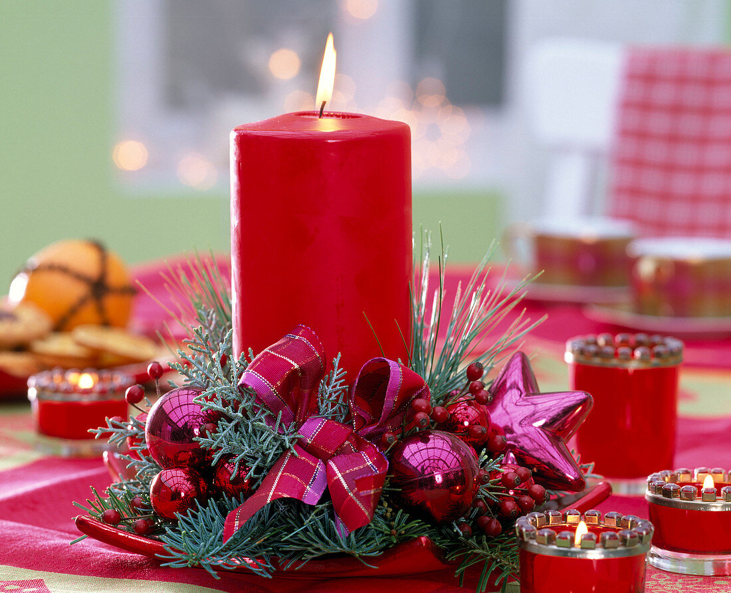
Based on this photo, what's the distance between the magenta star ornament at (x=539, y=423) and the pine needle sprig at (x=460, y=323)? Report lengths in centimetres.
Straight line: 6.8 cm.
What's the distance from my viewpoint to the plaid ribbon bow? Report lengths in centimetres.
59.0 cm, roughly.
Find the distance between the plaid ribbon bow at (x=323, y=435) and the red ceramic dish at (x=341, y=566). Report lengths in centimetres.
I'd say 5.5 cm.
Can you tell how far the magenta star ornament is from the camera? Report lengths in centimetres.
The camera is 63.7 cm from the magenta star ornament.
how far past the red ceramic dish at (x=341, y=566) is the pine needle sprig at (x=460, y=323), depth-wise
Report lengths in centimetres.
Depth difference is 9.3 cm.
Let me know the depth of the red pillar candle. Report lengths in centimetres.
That's 60.0 cm.
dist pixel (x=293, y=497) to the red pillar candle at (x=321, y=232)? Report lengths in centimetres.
They're about 11.5 cm apart.
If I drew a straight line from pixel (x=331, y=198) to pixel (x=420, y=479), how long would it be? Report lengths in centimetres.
Estimated: 12.6 cm.
